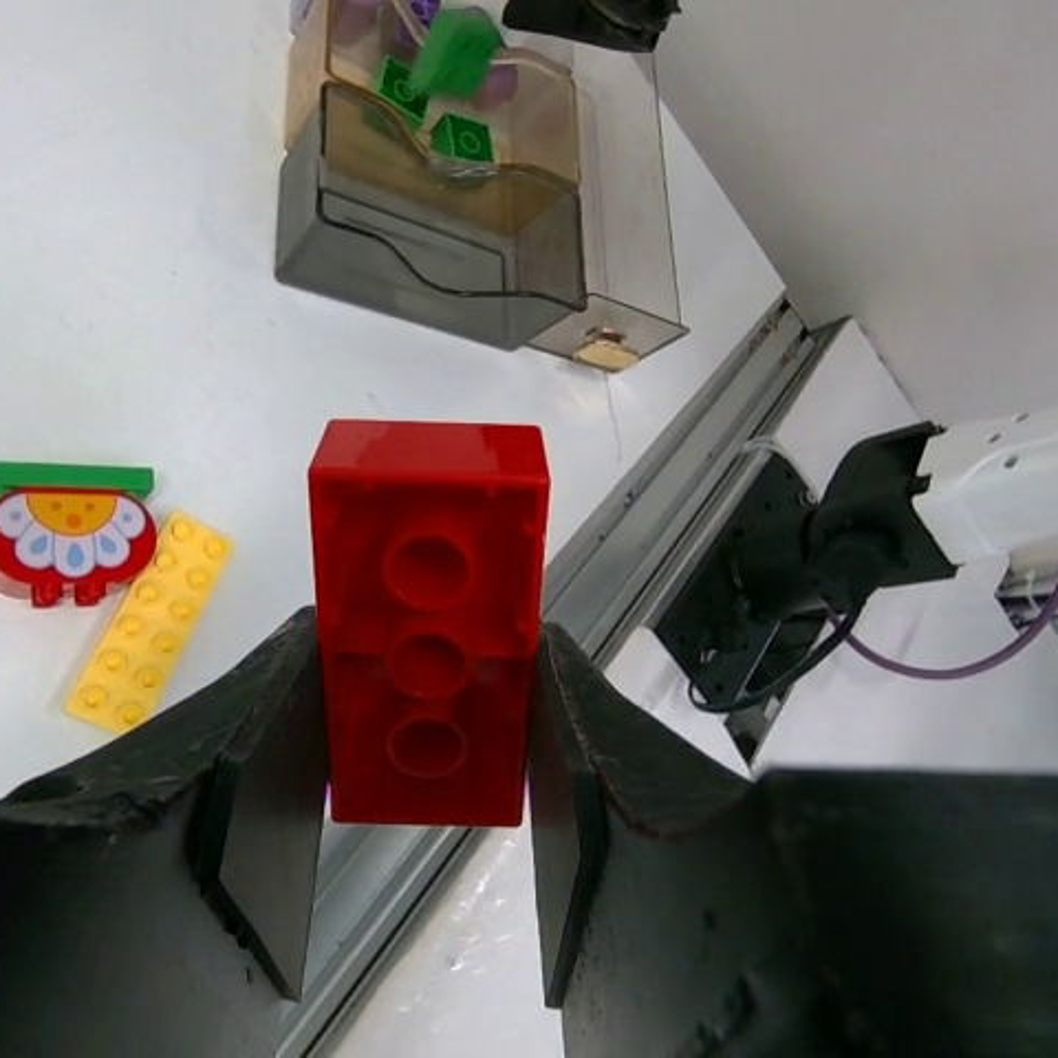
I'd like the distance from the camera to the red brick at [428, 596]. 12.5 cm
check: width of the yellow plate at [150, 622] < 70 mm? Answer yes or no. Yes
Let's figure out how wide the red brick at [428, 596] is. 3.3 cm
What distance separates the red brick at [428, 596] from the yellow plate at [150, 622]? 27.0 cm
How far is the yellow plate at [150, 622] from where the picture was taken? 36.3 cm
